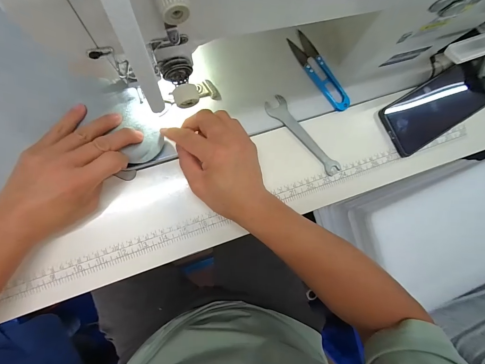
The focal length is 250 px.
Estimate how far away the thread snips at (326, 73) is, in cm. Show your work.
Edge pixels: (297, 32), (349, 106)
Physical size across the view: about 12.1 cm
Apparent size = sqrt((349 - 297)^2 + (106 - 32)^2) = 90 px
Distance = focal length * physical size / apparent size = 250 * 12.1 / 90 = 33.6 cm
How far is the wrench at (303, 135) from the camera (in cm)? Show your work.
Edge pixels: (274, 96), (338, 172)
Physical size across the view: about 13.3 cm
Apparent size = sqrt((338 - 274)^2 + (172 - 96)^2) = 99 px
Distance = focal length * physical size / apparent size = 250 * 13.3 / 99 = 33.6 cm
